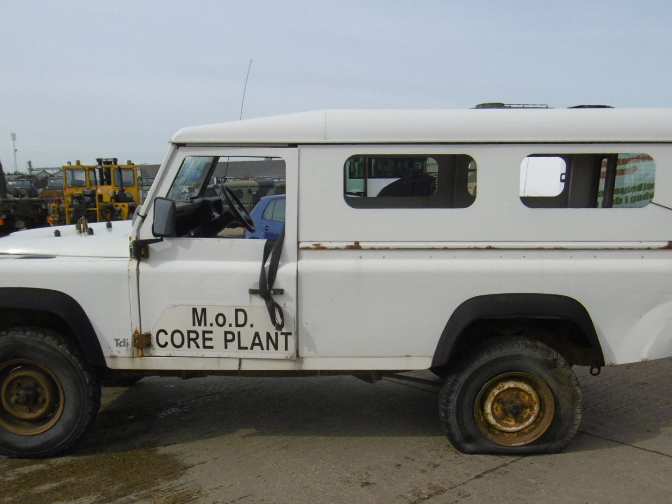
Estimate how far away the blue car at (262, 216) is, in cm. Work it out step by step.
Endpoints: (265, 196), (265, 239)
True size ≈ 26.8 cm
Apparent size = 239 - 196 = 43 px
Focal length ≈ 650 px
Depth = focal length · true size / apparent size = 650 · 26.8 / 43 = 405.1 cm
